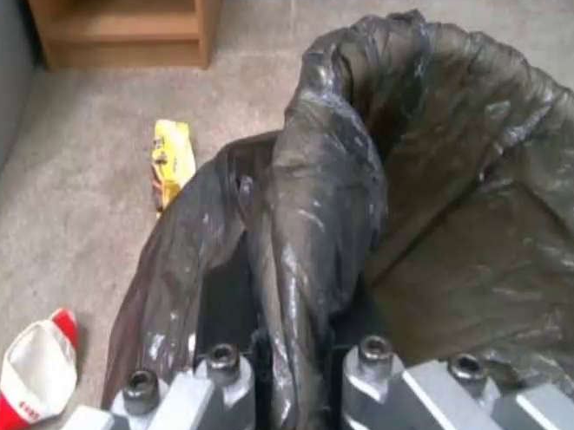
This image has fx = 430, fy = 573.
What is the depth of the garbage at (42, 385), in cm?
48.3
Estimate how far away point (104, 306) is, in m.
0.597
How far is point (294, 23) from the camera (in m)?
1.062
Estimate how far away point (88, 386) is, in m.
0.543
